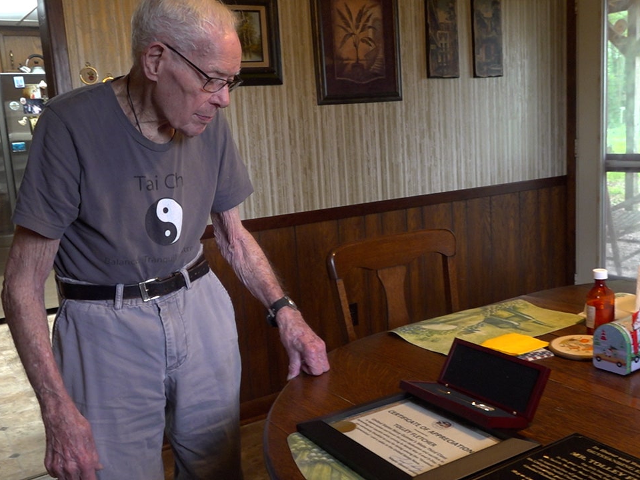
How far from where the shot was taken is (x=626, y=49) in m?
3.55

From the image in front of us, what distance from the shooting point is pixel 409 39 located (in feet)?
10.6

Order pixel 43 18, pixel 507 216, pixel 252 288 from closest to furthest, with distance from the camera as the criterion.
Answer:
pixel 252 288
pixel 43 18
pixel 507 216

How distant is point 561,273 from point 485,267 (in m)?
0.66

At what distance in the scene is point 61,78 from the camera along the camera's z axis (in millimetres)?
2366

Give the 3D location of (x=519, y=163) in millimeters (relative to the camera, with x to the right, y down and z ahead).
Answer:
(1114, -431, 3738)

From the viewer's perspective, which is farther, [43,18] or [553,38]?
[553,38]

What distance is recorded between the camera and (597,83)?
3710 mm

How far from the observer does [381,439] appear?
1027 mm

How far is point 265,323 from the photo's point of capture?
9.75 feet

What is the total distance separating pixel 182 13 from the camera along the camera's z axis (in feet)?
4.07

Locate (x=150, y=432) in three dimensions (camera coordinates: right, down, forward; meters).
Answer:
(-0.35, 0.40, 1.40)

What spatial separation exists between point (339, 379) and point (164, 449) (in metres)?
1.61

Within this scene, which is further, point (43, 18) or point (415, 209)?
point (415, 209)

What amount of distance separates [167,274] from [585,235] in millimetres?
3156

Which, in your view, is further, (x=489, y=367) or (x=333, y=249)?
(x=333, y=249)

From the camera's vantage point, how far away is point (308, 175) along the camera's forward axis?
3.00 m

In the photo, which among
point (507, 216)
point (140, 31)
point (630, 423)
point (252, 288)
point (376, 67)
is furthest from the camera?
point (507, 216)

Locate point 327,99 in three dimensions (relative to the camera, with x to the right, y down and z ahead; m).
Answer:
(0.03, -0.63, 2.99)

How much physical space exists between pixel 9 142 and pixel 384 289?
396 cm

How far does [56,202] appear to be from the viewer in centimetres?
125

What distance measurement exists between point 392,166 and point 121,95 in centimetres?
205

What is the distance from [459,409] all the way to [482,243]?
8.76 ft
